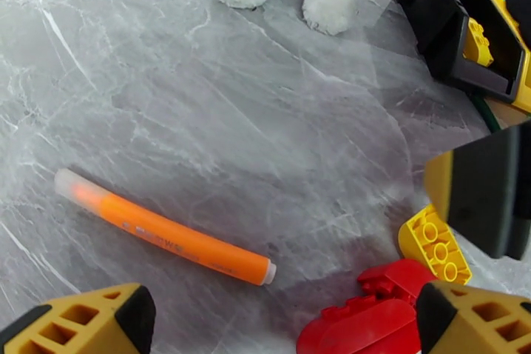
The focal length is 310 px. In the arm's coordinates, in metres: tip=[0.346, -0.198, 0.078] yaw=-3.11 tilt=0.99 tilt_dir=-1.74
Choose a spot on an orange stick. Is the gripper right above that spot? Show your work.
Orange stick: at (247, 266)
Going straight down, the gripper lands at: (251, 302)
Gap right in the picture: about -0.005 m
Gap up in the picture: about 0.018 m
Picture right, in the arm's axes = (cos(yaw), sin(yaw)) = (cos(-3.11), sin(-3.11)) = (-1.000, -0.032)
Picture up, in the arm's axes = (-sin(yaw), cos(yaw)) = (0.032, -1.000)
Move = gap right * picture right + gap up * picture up = -0.005 * (-1.000, -0.032) + 0.018 * (0.032, -1.000) = (0.006, -0.018) m
Target = tip + move = (0.346, -0.198) + (0.006, -0.018) = (0.352, -0.216) m
Length of the move = sqrt(0.006^2 + (-0.018)^2) = 0.019 m
Lined up (within 0.02 m)? 0.019 < 0.02, so yes
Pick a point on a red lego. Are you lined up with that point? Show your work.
Red lego: at (373, 333)
Going straight down, the gripper lands at: (251, 302)
Gap right in the picture: about 0.055 m
Gap up in the picture: about -0.020 m
Picture right, in the arm's axes = (cos(yaw), sin(yaw)) = (cos(-3.11), sin(-3.11)) = (-1.000, -0.032)
Picture up, in the arm's axes = (-sin(yaw), cos(yaw)) = (0.032, -1.000)
Move = gap right * picture right + gap up * picture up = 0.055 * (-1.000, -0.032) + (-0.020) * (0.032, -1.000) = (-0.056, 0.018) m
Target = tip + move = (0.346, -0.198) + (-0.056, 0.018) = (0.290, -0.180) m
Length of the move = sqrt((-0.056)^2 + 0.018^2) = 0.059 m
Lined up (within 0.02 m)? 0.059 >= 0.02, so no
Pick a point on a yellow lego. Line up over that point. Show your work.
Yellow lego: at (426, 238)
Going straight down, the gripper lands at: (251, 302)
Gap right in the picture: about 0.105 m
Gap up in the picture: about 0.034 m
Picture right, in the arm's axes = (cos(yaw), sin(yaw)) = (cos(-3.11), sin(-3.11)) = (-1.000, -0.032)
Picture up, in the arm's axes = (-sin(yaw), cos(yaw)) = (0.032, -1.000)
Move = gap right * picture right + gap up * picture up = 0.105 * (-1.000, -0.032) + 0.034 * (0.032, -1.000) = (-0.104, -0.037) m
Target = tip + move = (0.346, -0.198) + (-0.104, -0.037) = (0.242, -0.235) m
Length of the move = sqrt((-0.104)^2 + (-0.037)^2) = 0.110 m
Lined up before moving (within 0.02 m)? 0.110 >= 0.02, so no
